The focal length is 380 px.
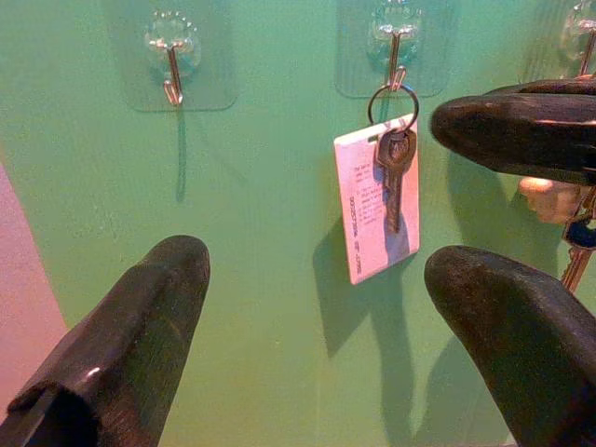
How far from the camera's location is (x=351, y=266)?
209 mm

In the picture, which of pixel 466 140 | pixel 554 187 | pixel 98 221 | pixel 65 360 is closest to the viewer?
pixel 65 360

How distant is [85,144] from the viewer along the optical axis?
18.6 centimetres

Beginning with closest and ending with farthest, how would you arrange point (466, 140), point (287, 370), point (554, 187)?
1. point (466, 140)
2. point (554, 187)
3. point (287, 370)

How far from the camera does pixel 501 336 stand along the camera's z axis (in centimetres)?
7.6

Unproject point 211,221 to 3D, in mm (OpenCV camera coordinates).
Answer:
(-49, -1, 210)

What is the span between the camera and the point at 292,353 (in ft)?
0.857

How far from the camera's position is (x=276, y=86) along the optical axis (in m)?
0.181

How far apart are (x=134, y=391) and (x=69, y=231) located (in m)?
0.177

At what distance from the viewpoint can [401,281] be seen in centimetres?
23.9

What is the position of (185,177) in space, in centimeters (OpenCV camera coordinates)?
(-6.0, -2.3, 19.8)

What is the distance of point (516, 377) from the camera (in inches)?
2.81

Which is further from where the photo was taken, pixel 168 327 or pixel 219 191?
pixel 219 191

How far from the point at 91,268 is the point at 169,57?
128mm

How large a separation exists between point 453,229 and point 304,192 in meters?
0.092

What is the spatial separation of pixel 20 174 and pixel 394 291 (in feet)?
0.715

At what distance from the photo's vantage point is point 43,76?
0.559 ft

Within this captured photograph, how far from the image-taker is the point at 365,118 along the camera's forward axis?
0.627 feet

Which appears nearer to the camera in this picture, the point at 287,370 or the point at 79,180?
the point at 79,180

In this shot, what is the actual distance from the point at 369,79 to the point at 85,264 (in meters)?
0.186

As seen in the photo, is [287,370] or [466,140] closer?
[466,140]

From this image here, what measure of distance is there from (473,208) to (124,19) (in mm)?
199

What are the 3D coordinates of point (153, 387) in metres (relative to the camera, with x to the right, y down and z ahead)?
(-0.026, 0.029, 0.067)
